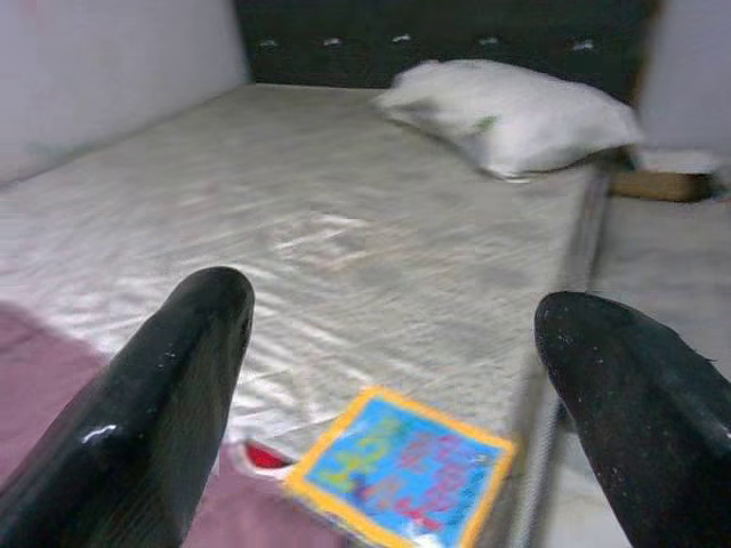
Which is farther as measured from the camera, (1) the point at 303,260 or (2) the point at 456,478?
(1) the point at 303,260

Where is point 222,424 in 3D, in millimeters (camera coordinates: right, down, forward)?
(-28, 29, 88)

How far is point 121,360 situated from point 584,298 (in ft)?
0.260

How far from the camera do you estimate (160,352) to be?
0.219 feet

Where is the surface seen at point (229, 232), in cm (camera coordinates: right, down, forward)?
(-26.2, -7.6, 88.3)

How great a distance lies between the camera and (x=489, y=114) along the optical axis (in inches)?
38.33

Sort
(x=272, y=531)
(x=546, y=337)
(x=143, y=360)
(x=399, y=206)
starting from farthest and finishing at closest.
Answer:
(x=399, y=206) → (x=272, y=531) → (x=546, y=337) → (x=143, y=360)

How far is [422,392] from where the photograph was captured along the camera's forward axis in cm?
54.5

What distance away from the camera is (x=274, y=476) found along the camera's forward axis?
45.8 centimetres

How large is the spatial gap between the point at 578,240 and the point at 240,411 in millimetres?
588

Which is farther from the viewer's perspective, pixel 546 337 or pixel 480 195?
pixel 480 195

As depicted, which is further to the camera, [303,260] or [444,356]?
[303,260]

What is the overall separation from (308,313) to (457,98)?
0.657 m

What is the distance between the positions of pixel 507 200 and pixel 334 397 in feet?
1.746

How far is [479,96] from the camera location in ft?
3.324

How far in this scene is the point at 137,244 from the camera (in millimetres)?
879

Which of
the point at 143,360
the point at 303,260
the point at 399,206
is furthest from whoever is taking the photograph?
the point at 399,206

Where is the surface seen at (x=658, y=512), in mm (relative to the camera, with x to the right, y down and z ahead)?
(41, 34, 66)

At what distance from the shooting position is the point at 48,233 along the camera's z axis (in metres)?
0.946

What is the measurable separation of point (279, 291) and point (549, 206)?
20.11 inches

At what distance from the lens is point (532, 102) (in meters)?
0.942

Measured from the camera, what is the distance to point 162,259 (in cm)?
82.6

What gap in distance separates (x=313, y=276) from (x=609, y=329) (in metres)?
0.680
